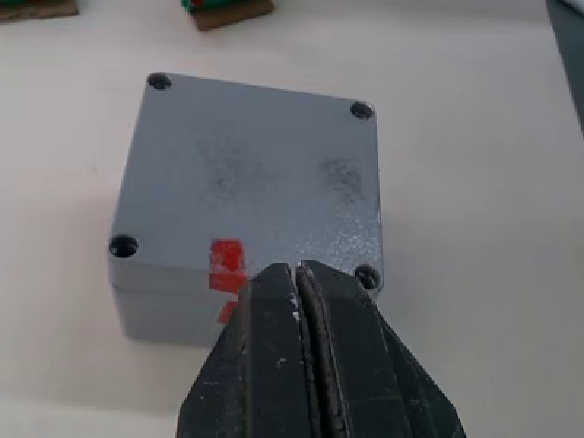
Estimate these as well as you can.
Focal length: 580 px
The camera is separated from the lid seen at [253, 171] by 6.7 inches.
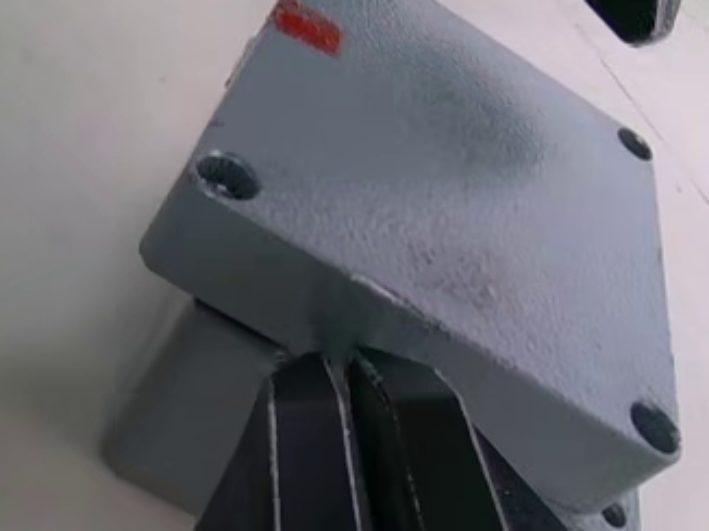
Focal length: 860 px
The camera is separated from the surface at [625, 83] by 14.0 inches.
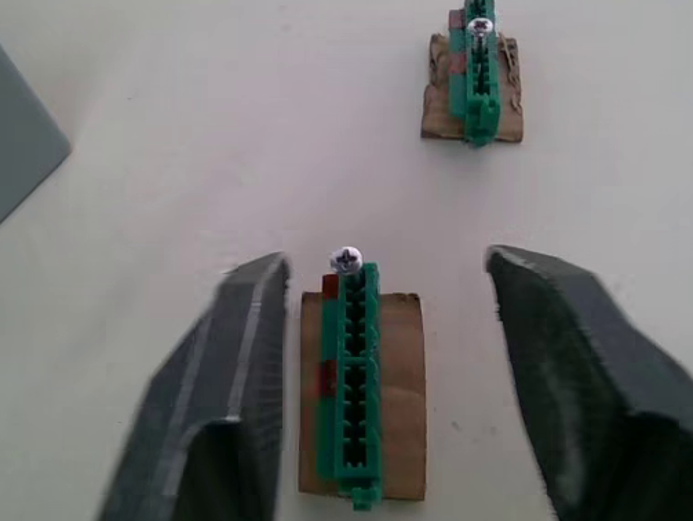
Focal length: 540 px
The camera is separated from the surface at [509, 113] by 6.0 inches.
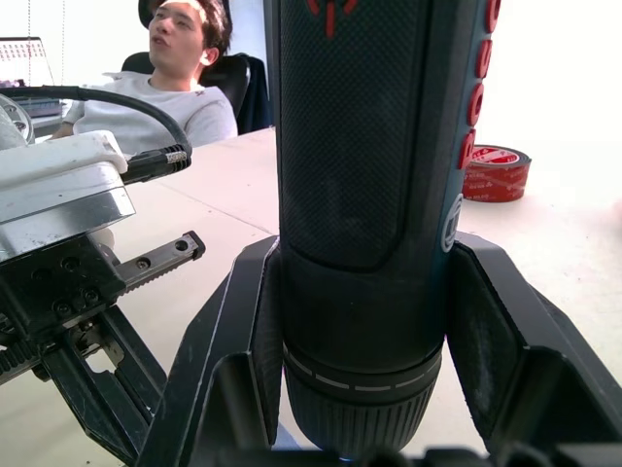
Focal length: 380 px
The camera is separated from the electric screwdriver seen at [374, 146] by 2.4 inches.
